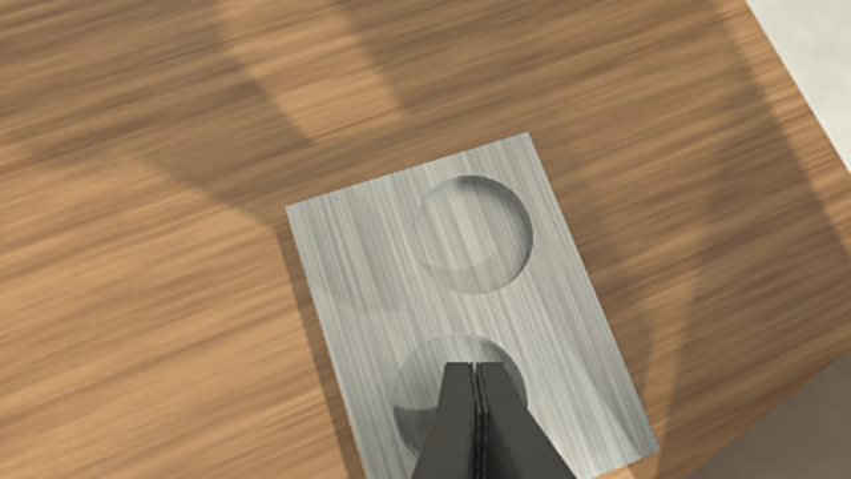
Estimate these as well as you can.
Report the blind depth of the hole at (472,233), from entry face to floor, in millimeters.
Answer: 8 mm
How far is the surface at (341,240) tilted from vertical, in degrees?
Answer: 90 deg
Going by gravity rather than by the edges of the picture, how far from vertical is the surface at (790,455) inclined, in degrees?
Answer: 0 deg
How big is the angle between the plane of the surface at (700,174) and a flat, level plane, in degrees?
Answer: 0 deg
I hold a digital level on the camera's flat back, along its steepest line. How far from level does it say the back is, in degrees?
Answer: 13 deg
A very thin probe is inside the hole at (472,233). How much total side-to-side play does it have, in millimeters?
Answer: 41 mm
